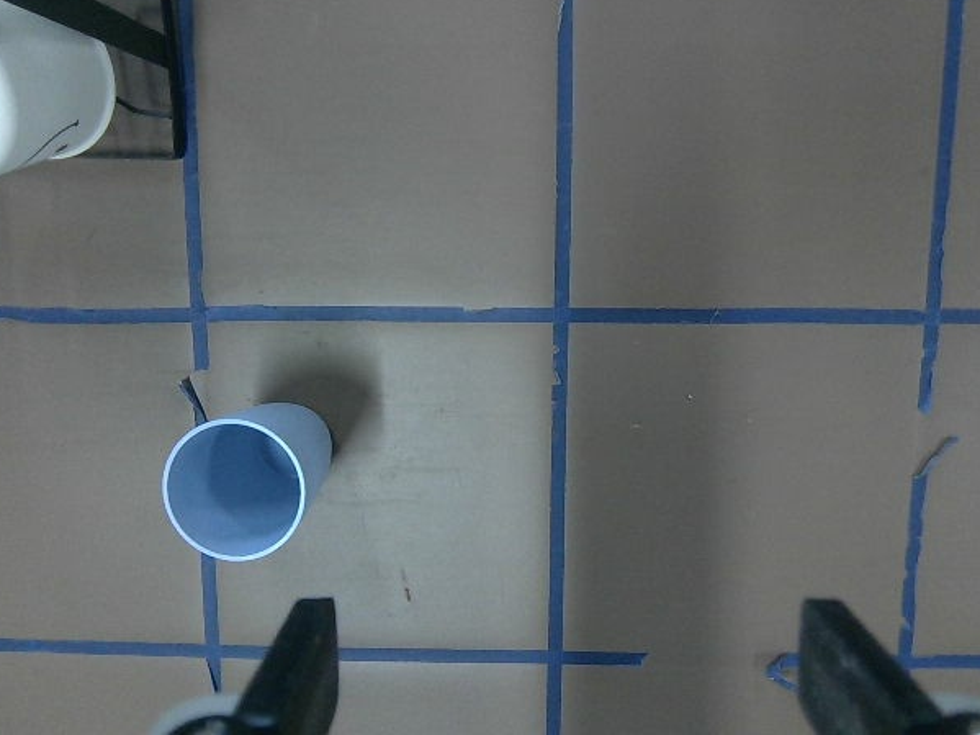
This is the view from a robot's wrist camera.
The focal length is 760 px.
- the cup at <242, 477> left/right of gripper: left
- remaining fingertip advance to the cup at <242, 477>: 0.324 m
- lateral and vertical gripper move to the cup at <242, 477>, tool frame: left: 0.184 m; down: 0.065 m
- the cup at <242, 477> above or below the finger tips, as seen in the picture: above
